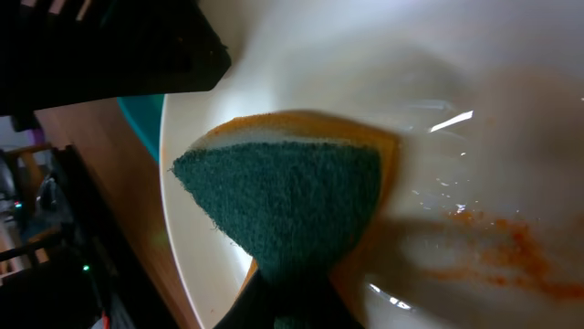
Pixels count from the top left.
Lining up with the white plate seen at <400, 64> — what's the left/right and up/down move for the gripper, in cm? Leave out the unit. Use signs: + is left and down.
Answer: [-3.1, -6.2]
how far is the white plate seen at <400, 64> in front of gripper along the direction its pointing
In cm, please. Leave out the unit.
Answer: 1.5
